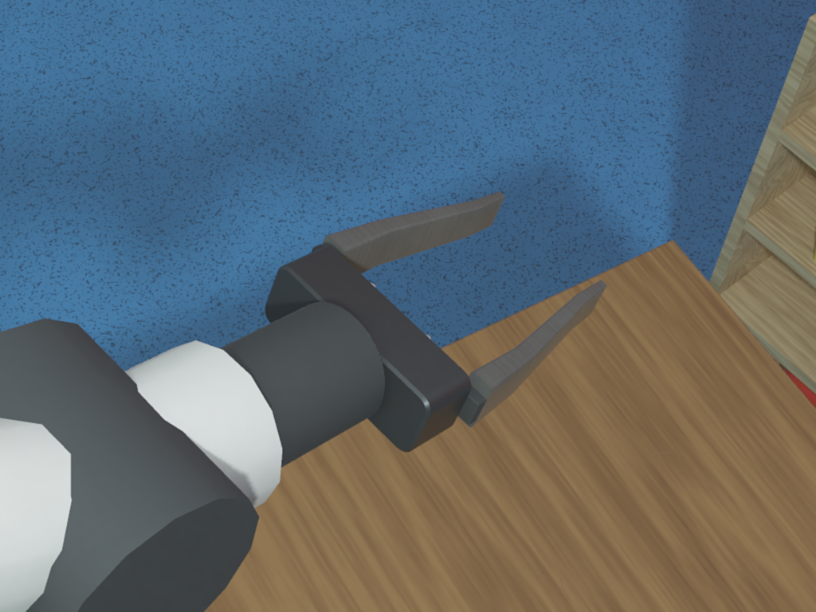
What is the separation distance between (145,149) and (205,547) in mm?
1675

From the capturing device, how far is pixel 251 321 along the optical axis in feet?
6.633

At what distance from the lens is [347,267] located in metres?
0.675

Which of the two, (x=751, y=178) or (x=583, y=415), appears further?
(x=751, y=178)

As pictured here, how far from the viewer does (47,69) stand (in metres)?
2.245

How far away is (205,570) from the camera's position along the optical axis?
22.21 inches

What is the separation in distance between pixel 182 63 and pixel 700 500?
1400 millimetres

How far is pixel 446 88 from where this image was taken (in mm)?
2277

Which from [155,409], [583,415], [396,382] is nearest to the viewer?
[155,409]

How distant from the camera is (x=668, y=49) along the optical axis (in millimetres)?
2354

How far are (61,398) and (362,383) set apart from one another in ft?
0.445

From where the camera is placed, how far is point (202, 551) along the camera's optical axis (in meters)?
0.551

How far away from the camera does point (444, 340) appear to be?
2.025 m

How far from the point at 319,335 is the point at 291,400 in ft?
0.110

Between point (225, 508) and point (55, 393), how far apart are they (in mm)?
70

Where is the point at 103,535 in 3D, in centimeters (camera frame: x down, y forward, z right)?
(7.4, 51.2, -9.8)

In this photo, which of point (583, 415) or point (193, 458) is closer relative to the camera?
point (193, 458)

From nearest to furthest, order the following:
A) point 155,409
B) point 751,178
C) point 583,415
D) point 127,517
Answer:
1. point 127,517
2. point 155,409
3. point 583,415
4. point 751,178

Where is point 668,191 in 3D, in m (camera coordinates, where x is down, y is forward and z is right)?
(-0.158, 2.194, 0.359)

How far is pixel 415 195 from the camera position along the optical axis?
7.084 ft

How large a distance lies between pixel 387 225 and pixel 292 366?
4.79 inches

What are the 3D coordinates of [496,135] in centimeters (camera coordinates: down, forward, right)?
(-24.0, 223.3, 12.5)
